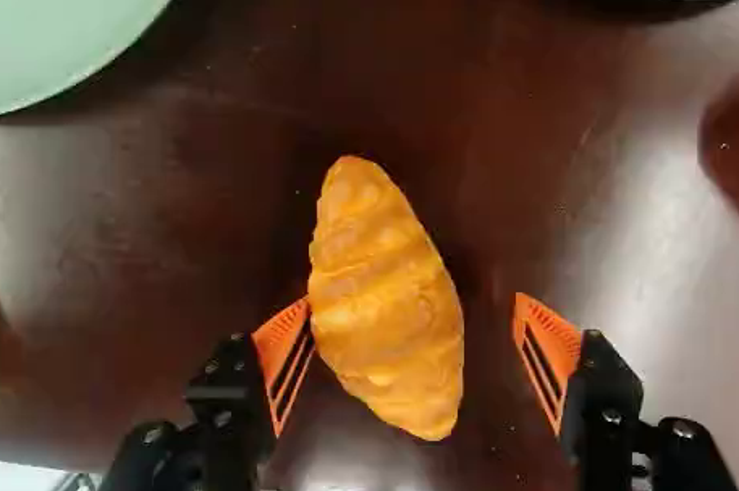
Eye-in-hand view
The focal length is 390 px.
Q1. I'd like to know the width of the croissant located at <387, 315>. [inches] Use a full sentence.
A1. For the croissant located at <387, 315>, the width is 2.5in.

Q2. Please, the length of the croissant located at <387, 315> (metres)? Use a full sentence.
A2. From one end to the other, the croissant located at <387, 315> is roughly 0.113m.

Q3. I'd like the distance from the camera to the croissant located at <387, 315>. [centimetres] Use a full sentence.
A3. Along the camera's viewing axis, the croissant located at <387, 315> is 15.6cm out.

